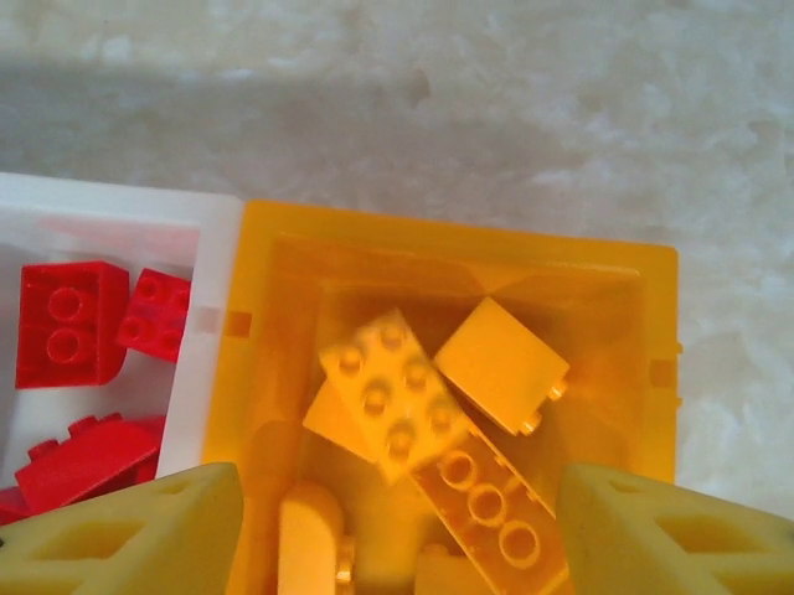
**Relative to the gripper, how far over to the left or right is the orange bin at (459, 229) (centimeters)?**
Right 1.7 cm.

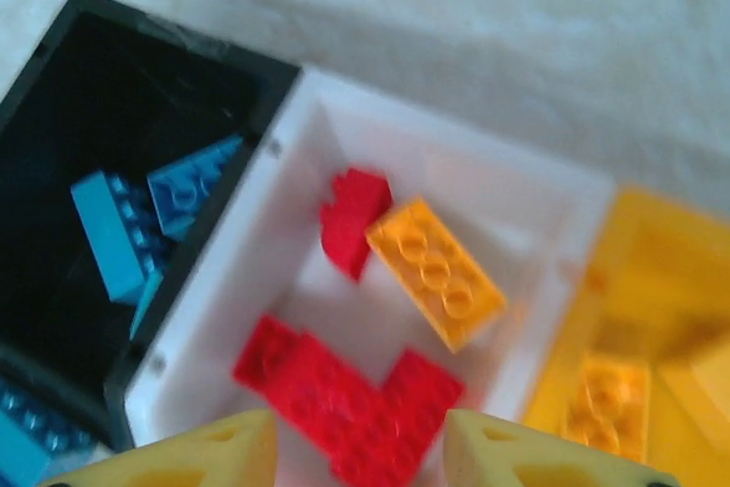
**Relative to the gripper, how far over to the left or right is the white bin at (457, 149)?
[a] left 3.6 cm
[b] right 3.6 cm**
b

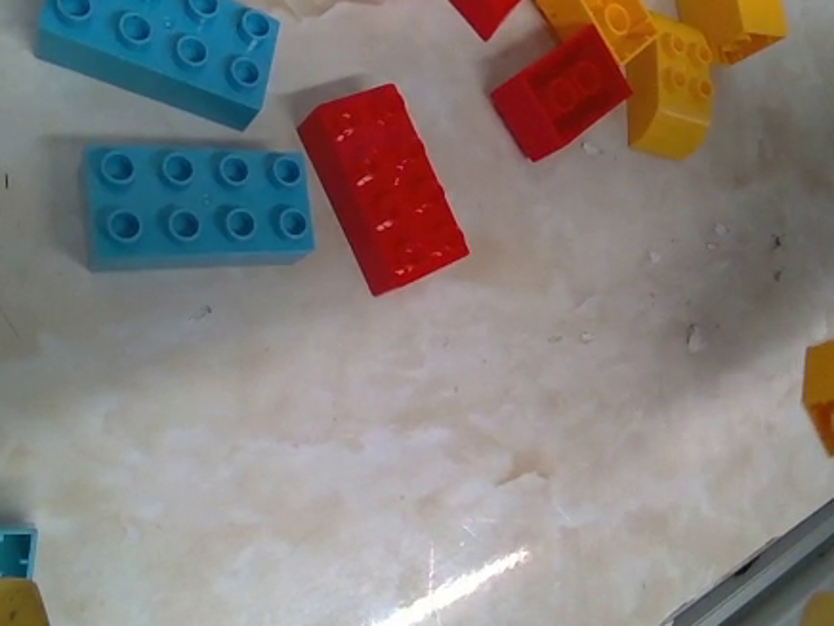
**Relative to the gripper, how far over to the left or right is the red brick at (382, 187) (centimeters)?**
Left 1.3 cm.

